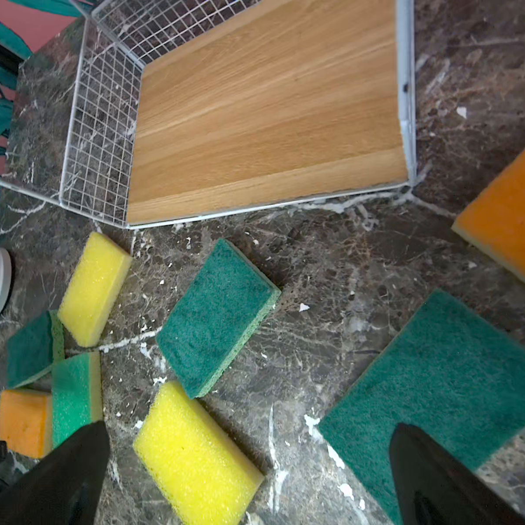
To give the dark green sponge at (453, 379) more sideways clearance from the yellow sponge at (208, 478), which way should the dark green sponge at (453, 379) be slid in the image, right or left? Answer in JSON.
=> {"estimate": "right"}
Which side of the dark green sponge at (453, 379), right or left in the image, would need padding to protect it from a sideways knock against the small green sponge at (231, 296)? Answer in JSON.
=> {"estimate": "left"}
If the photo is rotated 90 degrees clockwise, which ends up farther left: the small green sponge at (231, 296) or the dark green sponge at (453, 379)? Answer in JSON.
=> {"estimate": "the dark green sponge"}
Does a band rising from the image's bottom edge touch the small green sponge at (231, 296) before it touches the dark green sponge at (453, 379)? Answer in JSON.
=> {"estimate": "no"}
